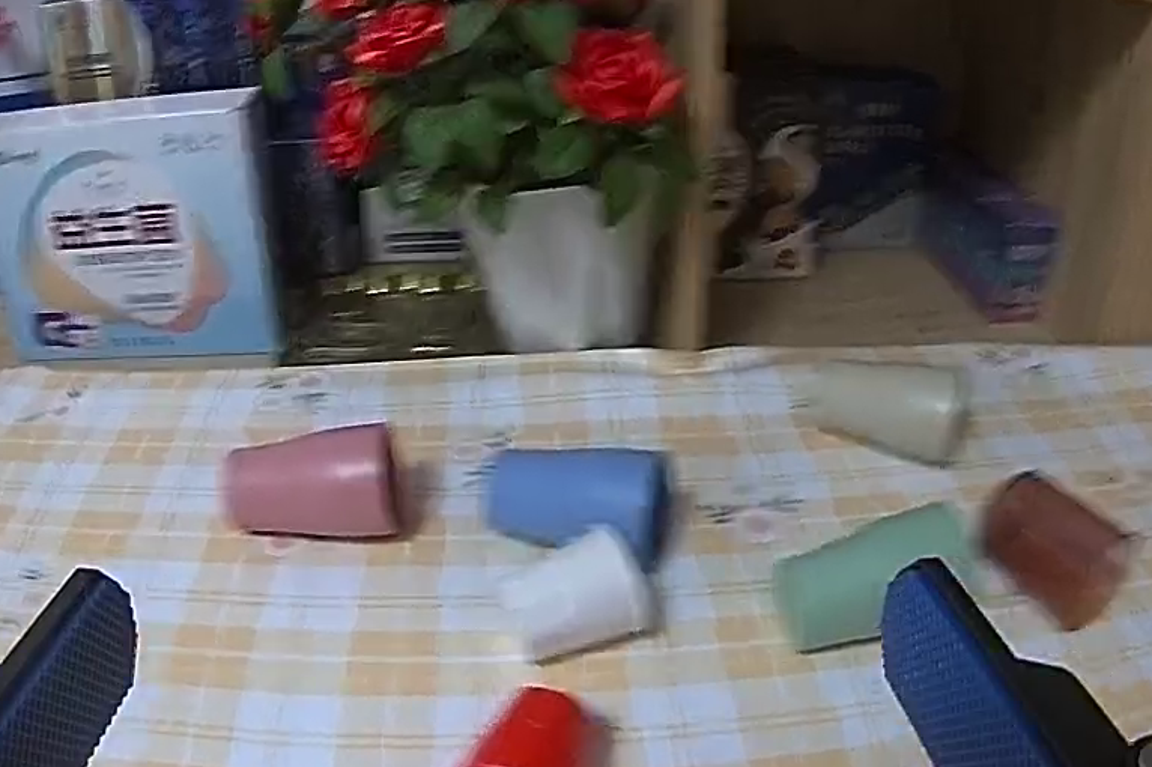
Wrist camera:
Q: In camera-relative terms, what left/right, up/down and forward/back movement carries the blue cup at (537, 497) to the position of the flower vase at (563, 278)?
A. 0.027 metres to the right / 0.133 metres down / 0.183 metres forward
B. 0.027 metres to the right / 0.133 metres up / 0.183 metres forward
C. 0.027 metres to the left / 0.133 metres down / 0.183 metres forward
D. 0.027 metres to the left / 0.133 metres up / 0.183 metres forward
A: B. 0.027 metres to the right / 0.133 metres up / 0.183 metres forward
Q: To bring the pink cup at (321, 483) to the flower vase at (563, 278), is the motion to the right or to the left in the image?
A. right
B. left
A: A. right
Q: Which way in the image, up or down, should the robot move the flower vase at (563, 278) to put it at the pink cup at (321, 483)?
A. down
B. up
A: A. down
Q: Is the pink cup at (321, 483) too wide for the fingers, given they open to 0.14 metres?
A. No
B. Yes
A: A. No
